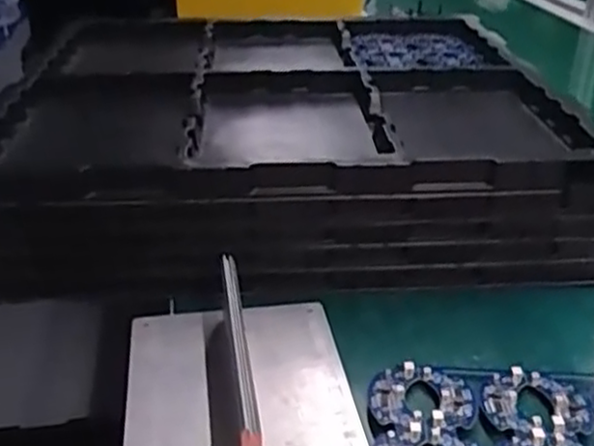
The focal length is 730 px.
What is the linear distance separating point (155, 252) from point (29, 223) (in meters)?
0.092

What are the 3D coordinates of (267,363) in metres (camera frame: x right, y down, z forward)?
(-0.021, 0.096, 0.496)

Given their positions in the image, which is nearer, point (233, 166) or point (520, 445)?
point (520, 445)

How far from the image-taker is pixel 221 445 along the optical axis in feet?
1.403

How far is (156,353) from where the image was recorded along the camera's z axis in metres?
0.497

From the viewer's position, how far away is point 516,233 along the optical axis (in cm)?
56.9

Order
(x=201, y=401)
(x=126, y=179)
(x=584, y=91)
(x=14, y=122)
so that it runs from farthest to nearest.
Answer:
(x=584, y=91), (x=14, y=122), (x=126, y=179), (x=201, y=401)

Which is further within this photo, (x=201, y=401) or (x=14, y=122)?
(x=14, y=122)

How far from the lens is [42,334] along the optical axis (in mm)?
1780

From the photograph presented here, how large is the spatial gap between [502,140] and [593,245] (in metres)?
0.164

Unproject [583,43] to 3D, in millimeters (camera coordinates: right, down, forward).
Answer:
(573, -357, 1481)

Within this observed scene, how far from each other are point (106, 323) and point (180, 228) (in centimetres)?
129.3

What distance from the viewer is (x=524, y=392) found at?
1.522 feet

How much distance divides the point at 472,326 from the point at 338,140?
8.49 inches

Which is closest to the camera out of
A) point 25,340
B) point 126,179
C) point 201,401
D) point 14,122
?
point 201,401

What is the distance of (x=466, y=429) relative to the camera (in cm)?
43.3

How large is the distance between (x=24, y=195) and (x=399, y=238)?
0.916 feet

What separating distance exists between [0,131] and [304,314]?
1.050ft

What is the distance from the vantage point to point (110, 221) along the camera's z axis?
540 mm

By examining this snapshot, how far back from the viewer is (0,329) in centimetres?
175.3

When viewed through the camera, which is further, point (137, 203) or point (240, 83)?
point (240, 83)

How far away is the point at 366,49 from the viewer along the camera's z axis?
88.6 centimetres

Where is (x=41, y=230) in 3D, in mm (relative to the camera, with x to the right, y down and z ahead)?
(-188, 6, 541)
